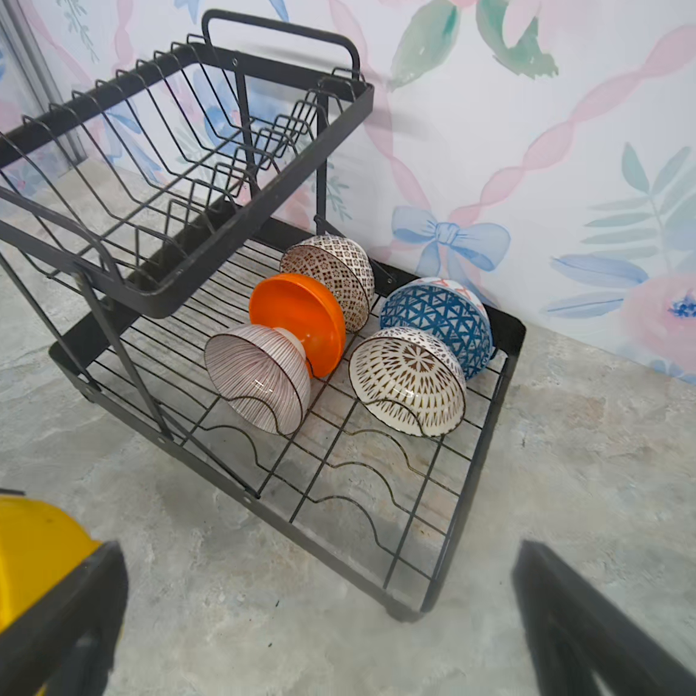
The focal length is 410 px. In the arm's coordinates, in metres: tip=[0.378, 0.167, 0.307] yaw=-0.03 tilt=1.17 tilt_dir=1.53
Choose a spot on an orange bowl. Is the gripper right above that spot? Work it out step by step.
Orange bowl: at (290, 302)
Going straight down, the gripper lands at: (314, 662)
Offset right in the picture ≈ -0.026 m
Offset up in the picture ≈ 0.282 m
Picture right, in the arm's axes = (cos(yaw), sin(yaw)) = (cos(-0.03), sin(-0.03)) = (1.000, -0.030)
Picture up, in the arm's axes = (-sin(yaw), cos(yaw)) = (0.030, 1.000)
Move = offset right × picture right + offset up × picture up = -0.026 × (1.000, -0.030) + 0.282 × (0.030, 1.000) = (-0.018, 0.283) m
New position = tip + move = (0.378, 0.167) + (-0.018, 0.283) = (0.360, 0.450) m
Distance to move = √((-0.018)² + 0.283²) = 0.284 m
Lined up (within 0.02 m)? 0.284 ≥ 0.02, so no
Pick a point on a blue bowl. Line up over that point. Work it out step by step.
Blue bowl: at (432, 304)
Going straight down, the gripper lands at: (314, 662)
Offset right in the picture ≈ 0.111 m
Offset up in the picture ≈ 0.244 m
Picture right, in the arm's axes = (cos(yaw), sin(yaw)) = (cos(-0.03), sin(-0.03)) = (1.000, -0.030)
Picture up, in the arm's axes = (-sin(yaw), cos(yaw)) = (0.030, 1.000)
Move = offset right × picture right + offset up × picture up = 0.111 × (1.000, -0.030) + 0.244 × (0.030, 1.000) = (0.118, 0.241) m
New position = tip + move = (0.378, 0.167) + (0.118, 0.241) = (0.496, 0.408) m
Distance to move = √(0.118² + 0.241²) = 0.268 m
Lined up before the move (within 0.02 m)? 0.268 ≥ 0.02, so no
